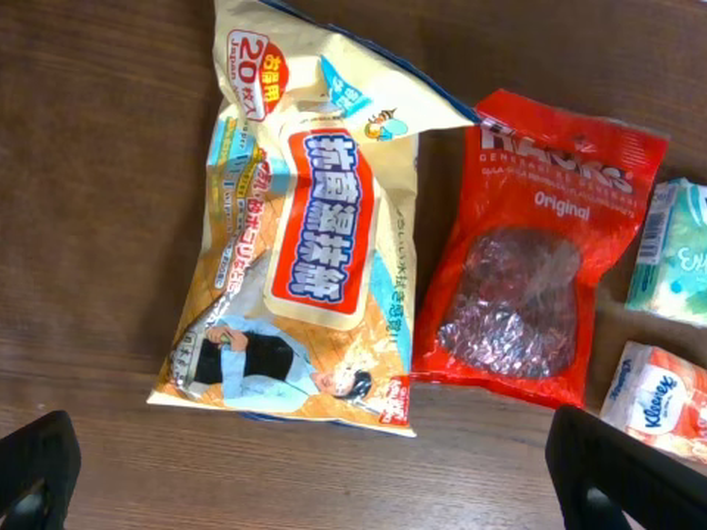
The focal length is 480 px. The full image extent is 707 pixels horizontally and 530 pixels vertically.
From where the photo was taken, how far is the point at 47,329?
0.793 feet

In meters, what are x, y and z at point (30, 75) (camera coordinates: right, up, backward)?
(-0.167, 0.098, -0.233)

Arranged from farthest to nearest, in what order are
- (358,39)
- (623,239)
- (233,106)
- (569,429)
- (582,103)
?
1. (582,103)
2. (623,239)
3. (233,106)
4. (358,39)
5. (569,429)

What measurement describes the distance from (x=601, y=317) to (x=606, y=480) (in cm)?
24.1

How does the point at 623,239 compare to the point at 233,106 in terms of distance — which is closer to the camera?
the point at 233,106

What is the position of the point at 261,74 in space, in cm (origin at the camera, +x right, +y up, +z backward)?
(-4.1, 8.5, -21.1)

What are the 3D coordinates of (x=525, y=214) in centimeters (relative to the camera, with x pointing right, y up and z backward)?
(8.3, 2.5, -24.1)

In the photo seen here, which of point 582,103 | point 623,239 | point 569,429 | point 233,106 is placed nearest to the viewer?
point 569,429

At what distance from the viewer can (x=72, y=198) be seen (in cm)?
24.0

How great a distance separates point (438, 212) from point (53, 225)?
0.21 m

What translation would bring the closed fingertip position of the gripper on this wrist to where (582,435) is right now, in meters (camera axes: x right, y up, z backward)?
(0.049, 0.004, 0.007)

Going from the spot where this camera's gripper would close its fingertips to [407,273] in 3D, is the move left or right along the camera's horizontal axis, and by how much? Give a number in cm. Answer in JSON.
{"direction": "right", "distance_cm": 3.3}

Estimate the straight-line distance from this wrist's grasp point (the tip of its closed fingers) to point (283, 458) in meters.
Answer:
0.19

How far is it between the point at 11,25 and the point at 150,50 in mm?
71

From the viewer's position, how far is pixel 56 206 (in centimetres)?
23.9

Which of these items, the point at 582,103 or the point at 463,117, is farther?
the point at 582,103

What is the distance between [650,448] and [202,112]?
24.1 centimetres

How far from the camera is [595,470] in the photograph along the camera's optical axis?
8.3cm

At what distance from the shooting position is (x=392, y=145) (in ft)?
0.77

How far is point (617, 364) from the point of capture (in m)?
0.30

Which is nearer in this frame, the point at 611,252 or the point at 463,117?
the point at 463,117

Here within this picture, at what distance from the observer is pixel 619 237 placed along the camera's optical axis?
0.26 m

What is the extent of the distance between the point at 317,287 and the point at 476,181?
0.10 m

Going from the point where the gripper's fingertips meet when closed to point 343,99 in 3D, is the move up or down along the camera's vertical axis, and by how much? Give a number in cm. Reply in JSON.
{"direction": "up", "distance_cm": 10.7}

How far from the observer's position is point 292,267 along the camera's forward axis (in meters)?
0.23

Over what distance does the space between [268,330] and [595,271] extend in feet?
0.58

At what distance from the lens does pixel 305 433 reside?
27.0cm
